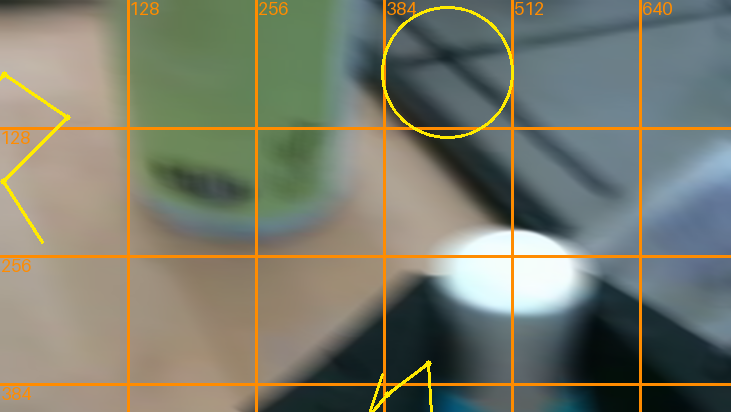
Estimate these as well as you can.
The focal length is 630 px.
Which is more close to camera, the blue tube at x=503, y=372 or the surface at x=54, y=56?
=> Looking at the blue tube at x=503, y=372 and the surface at x=54, y=56, the camera sits closer to the blue tube at x=503, y=372.
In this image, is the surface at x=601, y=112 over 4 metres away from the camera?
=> nope
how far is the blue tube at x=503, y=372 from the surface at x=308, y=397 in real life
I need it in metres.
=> From the surface at x=308, y=397 to the blue tube at x=503, y=372 it is 0.036 metres.
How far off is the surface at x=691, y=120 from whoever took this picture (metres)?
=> The surface at x=691, y=120 appears at a camera distance of 2.099 metres.
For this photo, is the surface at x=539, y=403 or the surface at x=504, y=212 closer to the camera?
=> Of the surface at x=539, y=403 and the surface at x=504, y=212, the lower depth value goes to the surface at x=539, y=403.
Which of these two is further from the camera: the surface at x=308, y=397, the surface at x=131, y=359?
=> Of the surface at x=308, y=397 and the surface at x=131, y=359, the one sitting further away is the surface at x=131, y=359.
